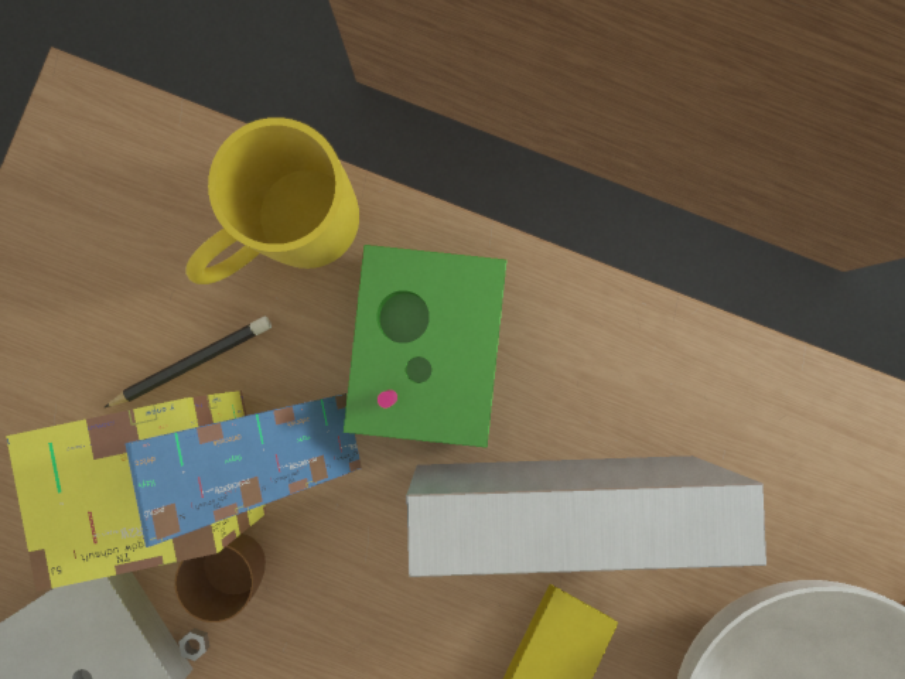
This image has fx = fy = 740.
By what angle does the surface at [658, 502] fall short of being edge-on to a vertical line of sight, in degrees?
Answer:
90
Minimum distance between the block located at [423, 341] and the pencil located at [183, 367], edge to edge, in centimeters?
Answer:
6.1
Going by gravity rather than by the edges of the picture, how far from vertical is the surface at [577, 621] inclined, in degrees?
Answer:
81
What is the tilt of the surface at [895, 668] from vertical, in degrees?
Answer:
40
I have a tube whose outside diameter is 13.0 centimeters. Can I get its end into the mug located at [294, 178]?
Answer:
no
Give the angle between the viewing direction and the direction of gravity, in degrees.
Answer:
2
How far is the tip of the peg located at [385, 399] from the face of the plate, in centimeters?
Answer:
2.9
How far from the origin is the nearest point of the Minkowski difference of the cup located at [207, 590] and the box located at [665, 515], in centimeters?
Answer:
9.9
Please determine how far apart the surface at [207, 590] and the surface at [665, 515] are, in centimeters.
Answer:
29.2
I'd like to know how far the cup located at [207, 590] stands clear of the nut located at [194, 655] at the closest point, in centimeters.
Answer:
2.7
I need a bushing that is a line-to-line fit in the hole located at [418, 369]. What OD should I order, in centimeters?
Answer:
1.6
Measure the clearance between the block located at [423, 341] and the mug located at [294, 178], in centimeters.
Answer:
1.4
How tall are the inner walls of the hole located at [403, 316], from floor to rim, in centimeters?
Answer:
1.8
